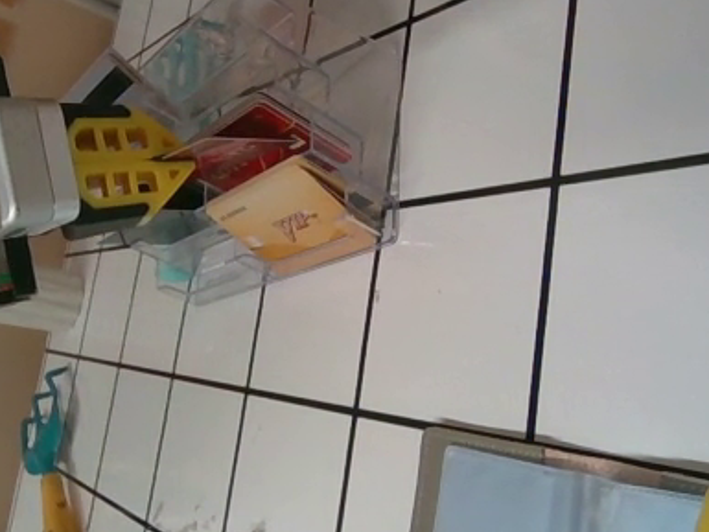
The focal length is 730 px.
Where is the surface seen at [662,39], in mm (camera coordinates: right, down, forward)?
(108, -80, 259)

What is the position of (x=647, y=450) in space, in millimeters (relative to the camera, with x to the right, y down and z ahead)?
(92, 58, 232)

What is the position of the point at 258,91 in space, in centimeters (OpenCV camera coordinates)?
(-4.3, -7.8, 32.2)

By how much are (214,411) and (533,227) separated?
0.244 meters

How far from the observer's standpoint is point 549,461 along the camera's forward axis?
25.6cm

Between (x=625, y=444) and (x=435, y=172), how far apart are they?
14.9cm

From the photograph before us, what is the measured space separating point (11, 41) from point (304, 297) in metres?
0.599

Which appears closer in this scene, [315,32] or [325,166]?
[325,166]

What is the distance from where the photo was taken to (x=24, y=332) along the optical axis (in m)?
0.775

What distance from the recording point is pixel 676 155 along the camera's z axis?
0.246 metres

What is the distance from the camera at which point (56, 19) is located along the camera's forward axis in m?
0.824

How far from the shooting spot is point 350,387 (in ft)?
1.147

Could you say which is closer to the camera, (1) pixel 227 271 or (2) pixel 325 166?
(2) pixel 325 166

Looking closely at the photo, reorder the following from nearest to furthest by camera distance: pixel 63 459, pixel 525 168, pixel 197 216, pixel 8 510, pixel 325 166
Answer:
pixel 525 168
pixel 325 166
pixel 197 216
pixel 63 459
pixel 8 510

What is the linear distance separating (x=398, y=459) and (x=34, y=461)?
0.431m

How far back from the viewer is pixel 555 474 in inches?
9.74

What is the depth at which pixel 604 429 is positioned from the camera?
245mm

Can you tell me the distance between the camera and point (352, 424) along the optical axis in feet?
1.124

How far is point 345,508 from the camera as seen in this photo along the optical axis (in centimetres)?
33.3

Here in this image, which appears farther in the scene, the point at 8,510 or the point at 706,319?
the point at 8,510

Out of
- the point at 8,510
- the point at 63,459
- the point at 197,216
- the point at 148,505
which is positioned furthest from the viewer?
the point at 8,510

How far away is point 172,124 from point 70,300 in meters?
0.344

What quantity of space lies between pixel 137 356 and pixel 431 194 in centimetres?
31.2
